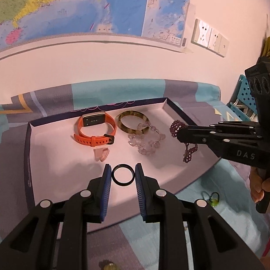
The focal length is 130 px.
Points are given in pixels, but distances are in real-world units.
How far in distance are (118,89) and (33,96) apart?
195 millimetres

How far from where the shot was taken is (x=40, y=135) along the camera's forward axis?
0.628 feet

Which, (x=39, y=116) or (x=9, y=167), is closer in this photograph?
(x=9, y=167)

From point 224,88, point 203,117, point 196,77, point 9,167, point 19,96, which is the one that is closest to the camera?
point 9,167

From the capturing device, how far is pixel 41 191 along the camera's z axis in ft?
0.431

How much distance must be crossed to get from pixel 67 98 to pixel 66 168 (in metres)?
0.161

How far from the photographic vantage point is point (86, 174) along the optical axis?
169mm

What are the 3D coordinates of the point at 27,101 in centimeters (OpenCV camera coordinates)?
(-22.1, -7.0, 20.7)

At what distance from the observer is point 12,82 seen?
177 mm

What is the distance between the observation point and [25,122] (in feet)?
0.743

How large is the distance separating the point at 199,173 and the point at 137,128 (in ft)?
0.451

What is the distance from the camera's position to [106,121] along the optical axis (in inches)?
9.41

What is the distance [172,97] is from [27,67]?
0.402m

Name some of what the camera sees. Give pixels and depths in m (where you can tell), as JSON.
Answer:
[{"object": "blue perforated basket", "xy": [246, 102]}, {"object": "black ring", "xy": [123, 177]}, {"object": "mottled brown bangle", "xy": [132, 121]}, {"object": "yellow-green hair tie", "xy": [213, 200]}, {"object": "yellowish trinket", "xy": [110, 269]}, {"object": "white tray", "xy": [56, 163], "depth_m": 0.167}]

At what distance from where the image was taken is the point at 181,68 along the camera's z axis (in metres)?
0.375

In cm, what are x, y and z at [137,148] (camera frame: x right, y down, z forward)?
(0.4, 2.2, 22.1)

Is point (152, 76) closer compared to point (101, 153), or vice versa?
point (101, 153)

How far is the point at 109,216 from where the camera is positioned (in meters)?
0.137
